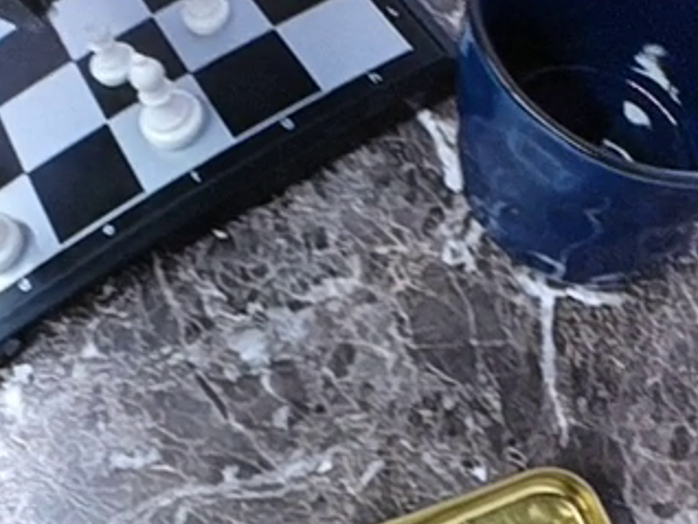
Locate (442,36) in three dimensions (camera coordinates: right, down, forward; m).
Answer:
(0.031, -0.075, 0.240)

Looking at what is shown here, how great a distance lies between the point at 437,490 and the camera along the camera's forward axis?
206 mm

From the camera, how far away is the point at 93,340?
22.8cm

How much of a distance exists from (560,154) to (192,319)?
0.13m

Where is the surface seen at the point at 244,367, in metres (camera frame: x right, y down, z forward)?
(-0.031, 0.031, 0.222)

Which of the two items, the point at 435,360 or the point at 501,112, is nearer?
the point at 501,112

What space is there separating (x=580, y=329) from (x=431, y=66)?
9.5 centimetres

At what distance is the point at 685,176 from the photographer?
0.14 m

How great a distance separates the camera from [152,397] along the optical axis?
8.67 inches

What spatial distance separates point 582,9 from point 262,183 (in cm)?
11.2

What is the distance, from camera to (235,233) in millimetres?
237

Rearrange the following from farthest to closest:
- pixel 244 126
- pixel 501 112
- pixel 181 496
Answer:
pixel 244 126
pixel 181 496
pixel 501 112

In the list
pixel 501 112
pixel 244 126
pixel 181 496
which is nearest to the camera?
pixel 501 112

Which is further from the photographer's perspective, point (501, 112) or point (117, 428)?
point (117, 428)

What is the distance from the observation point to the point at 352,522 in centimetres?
20.4

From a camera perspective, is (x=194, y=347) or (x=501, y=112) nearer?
(x=501, y=112)

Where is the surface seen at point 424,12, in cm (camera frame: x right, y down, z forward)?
(2.5, -8.4, 24.4)

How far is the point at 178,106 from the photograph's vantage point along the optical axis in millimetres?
227

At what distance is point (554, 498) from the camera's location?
0.20m

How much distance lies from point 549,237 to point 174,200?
0.362 ft

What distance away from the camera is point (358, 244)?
9.19 inches

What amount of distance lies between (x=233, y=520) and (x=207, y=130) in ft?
0.39

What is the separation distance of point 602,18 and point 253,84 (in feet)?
0.36
